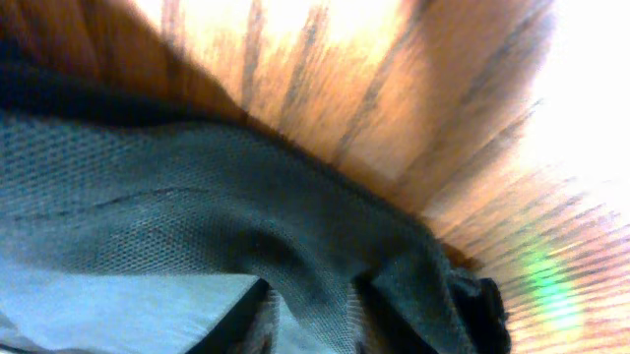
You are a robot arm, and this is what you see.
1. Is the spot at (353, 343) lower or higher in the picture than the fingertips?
lower
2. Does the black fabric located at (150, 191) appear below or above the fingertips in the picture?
above
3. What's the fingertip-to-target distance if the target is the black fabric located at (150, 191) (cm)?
5 cm
